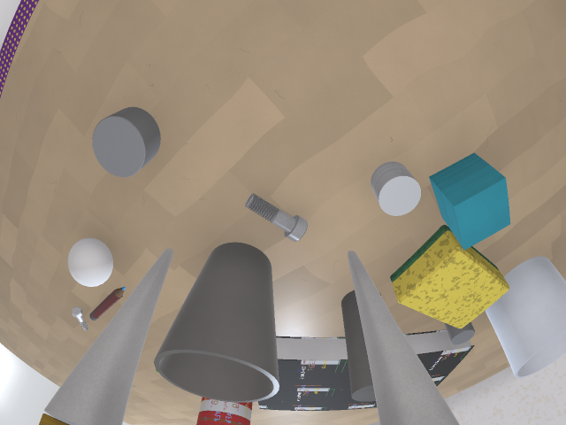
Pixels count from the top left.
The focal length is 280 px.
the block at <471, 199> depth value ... 12.9 cm
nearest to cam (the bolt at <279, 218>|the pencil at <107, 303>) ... The bolt
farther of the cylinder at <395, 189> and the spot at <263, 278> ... The spot at <263, 278>
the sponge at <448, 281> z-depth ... 17.3 cm
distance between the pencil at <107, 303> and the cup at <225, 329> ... 18.7 cm
